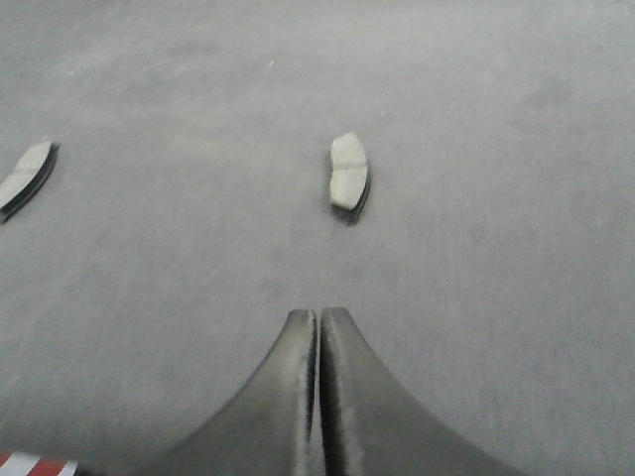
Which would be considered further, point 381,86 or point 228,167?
point 381,86

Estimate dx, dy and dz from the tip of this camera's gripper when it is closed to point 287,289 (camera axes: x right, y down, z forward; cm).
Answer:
(-2.4, 2.2, 26.2)

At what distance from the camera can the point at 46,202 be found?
48.6 centimetres

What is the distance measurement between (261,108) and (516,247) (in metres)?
0.311

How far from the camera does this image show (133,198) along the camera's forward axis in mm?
474

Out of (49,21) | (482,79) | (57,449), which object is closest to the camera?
(57,449)

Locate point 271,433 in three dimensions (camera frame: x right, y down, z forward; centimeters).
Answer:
(-0.6, 2.9, 6.7)

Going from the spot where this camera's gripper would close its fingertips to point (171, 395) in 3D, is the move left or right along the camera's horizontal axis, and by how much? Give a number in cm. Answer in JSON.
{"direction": "left", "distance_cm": 10.2}

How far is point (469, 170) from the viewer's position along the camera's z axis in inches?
17.39

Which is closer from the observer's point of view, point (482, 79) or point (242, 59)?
point (482, 79)

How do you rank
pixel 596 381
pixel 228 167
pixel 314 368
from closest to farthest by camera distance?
pixel 314 368
pixel 596 381
pixel 228 167

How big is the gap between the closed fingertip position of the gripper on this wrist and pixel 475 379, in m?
0.234

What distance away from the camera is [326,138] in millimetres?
498

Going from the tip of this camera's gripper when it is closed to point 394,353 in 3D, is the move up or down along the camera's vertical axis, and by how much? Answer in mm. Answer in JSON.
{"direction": "down", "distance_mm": 60}

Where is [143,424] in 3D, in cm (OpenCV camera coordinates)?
(-11.8, 13.7, 33.4)

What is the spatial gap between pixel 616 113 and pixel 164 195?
43.8 centimetres

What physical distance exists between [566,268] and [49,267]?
42.2 centimetres

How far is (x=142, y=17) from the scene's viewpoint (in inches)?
29.63

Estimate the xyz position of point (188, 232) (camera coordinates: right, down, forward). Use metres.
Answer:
(-0.116, 0.009, 0.435)

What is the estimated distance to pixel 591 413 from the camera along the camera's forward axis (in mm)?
298

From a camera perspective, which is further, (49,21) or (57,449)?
(49,21)

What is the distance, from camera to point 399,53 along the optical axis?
0.591m

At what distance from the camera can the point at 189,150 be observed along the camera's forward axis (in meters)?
0.513

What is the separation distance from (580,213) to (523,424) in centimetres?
18.3

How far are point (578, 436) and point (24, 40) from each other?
2.826 feet

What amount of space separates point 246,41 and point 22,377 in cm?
47.8

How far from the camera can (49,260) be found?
435 mm
